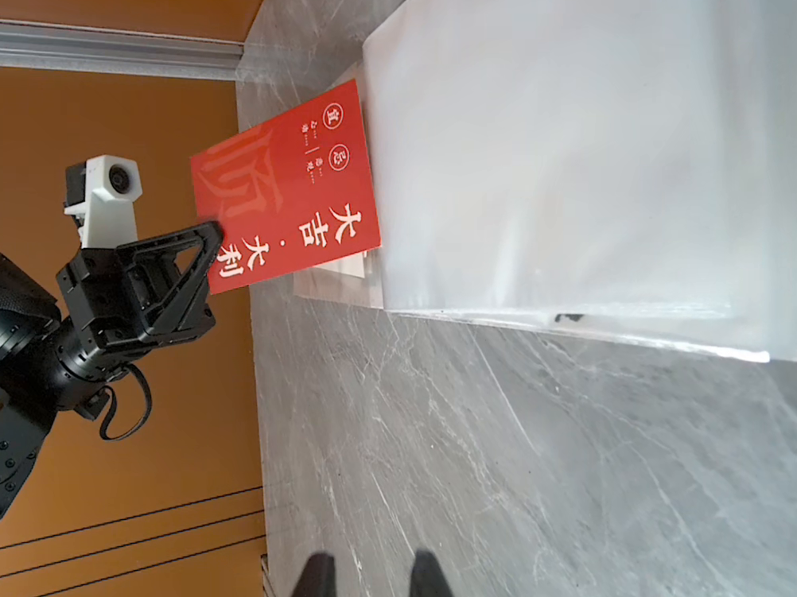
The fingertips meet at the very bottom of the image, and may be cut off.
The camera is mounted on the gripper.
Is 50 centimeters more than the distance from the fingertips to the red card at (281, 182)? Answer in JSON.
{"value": true}
